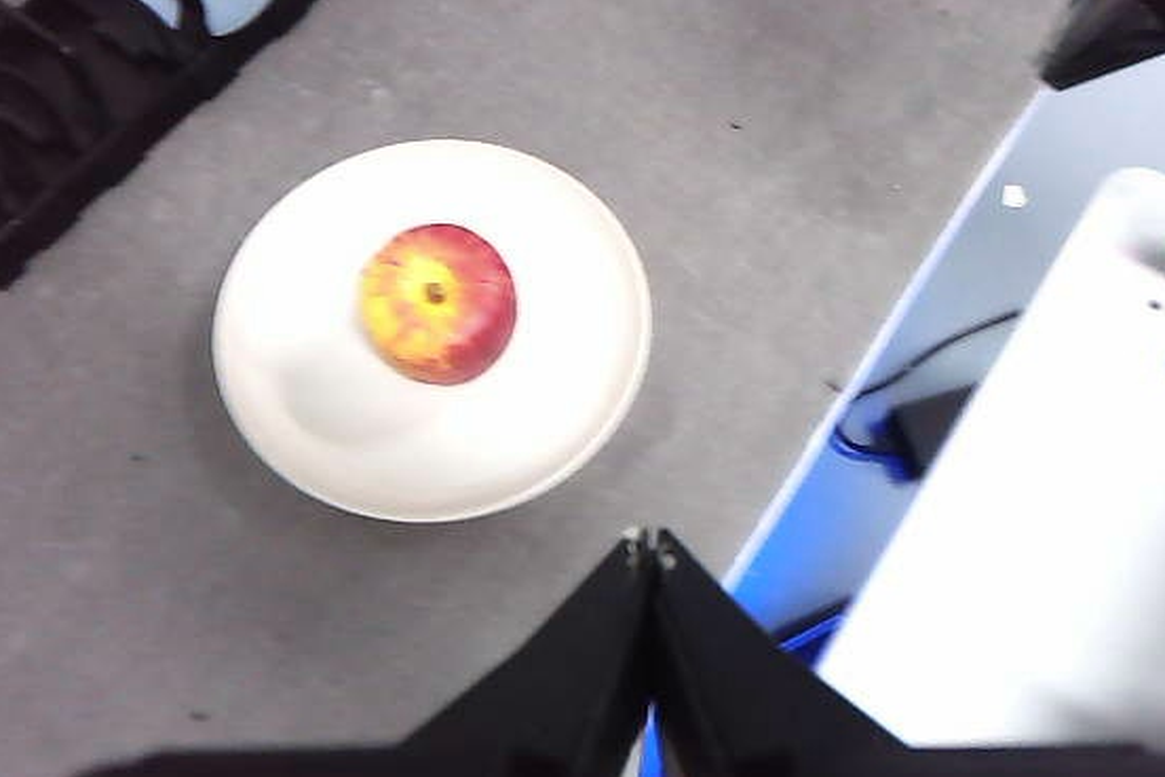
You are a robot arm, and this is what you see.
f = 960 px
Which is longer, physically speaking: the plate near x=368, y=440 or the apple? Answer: the plate
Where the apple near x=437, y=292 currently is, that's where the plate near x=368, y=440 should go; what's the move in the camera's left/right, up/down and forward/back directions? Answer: right 3.4 cm, up 6.9 cm and back 0.8 cm
